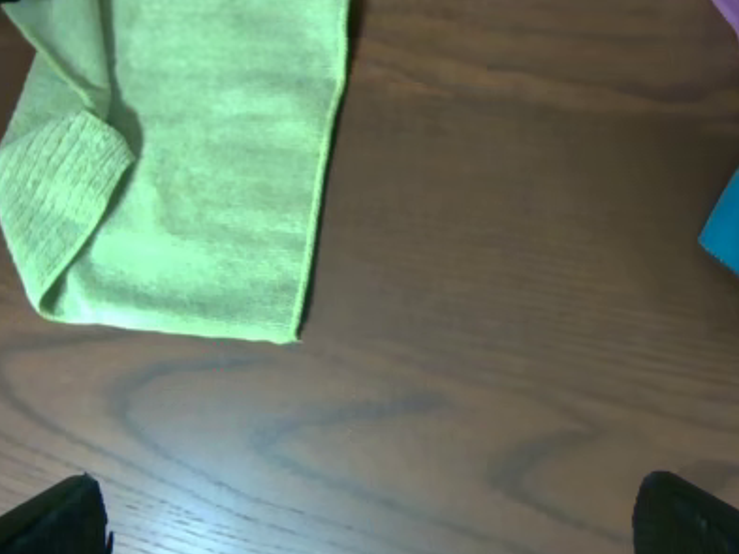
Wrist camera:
[request] The spot at [463, 423] further away than the spot at [232, 147]? Yes or no?
[reply] No
[request] Based on this photo, what's the distance between the spot at [546, 485] and the spot at [94, 500]? Use a full sentence.
[reply] The spot at [546, 485] and the spot at [94, 500] are 282 millimetres apart.
[request] Please report the distance between the lens and the spot at [504, 40]. Use a full sentence.
[reply] The z-distance from the camera to the spot at [504, 40] is 376 millimetres.
[request] Give an estimate of the distance between the spot at [504, 40] and the spot at [371, 355]. Use a full sentence.
[reply] The actual distance between the spot at [504, 40] and the spot at [371, 355] is close to 208 millimetres.
[request] quick q: the spot at [94, 500] under 140 millimetres from the cam? Yes or no?
[reply] Yes
[request] what's the real distance the spot at [232, 147] to the spot at [463, 423]
Use a full sentence.
[reply] The direct distance between the spot at [232, 147] and the spot at [463, 423] works out to 222 millimetres.
[request] distance camera the spot at [717, 459]
Use a full sentence.
[reply] Measured from the camera, the spot at [717, 459] is 315 millimetres away.
